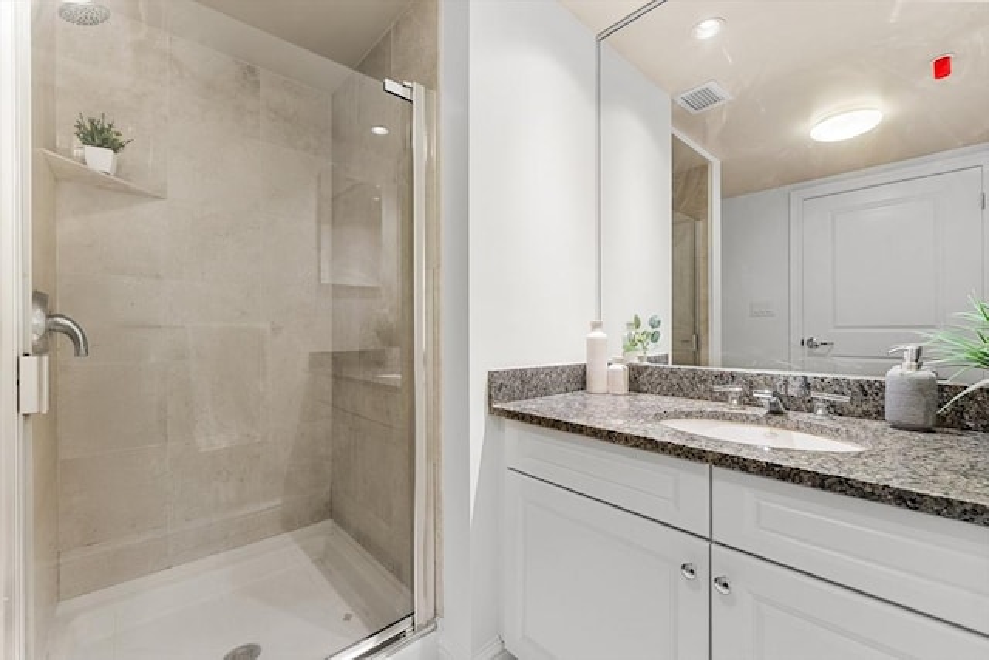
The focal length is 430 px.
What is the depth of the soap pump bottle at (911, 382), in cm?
96.7
